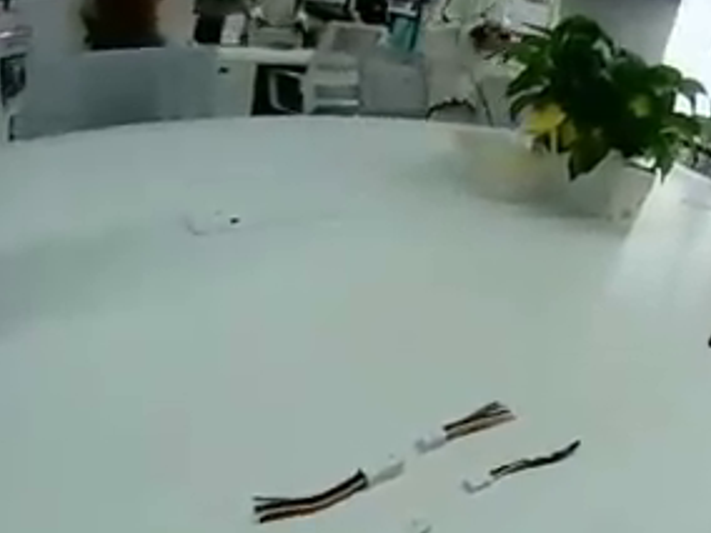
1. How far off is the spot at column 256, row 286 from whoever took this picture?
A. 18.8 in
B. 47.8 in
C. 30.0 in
A. 18.8 in
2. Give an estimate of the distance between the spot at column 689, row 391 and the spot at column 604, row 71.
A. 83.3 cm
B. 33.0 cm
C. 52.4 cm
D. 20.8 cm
C. 52.4 cm
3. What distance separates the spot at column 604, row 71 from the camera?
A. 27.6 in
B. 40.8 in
A. 27.6 in
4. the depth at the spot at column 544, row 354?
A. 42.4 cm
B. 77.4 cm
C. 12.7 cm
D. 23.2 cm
A. 42.4 cm
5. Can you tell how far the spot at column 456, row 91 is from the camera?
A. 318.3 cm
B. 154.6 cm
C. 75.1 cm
B. 154.6 cm
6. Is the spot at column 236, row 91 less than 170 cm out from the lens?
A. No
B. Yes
A. No
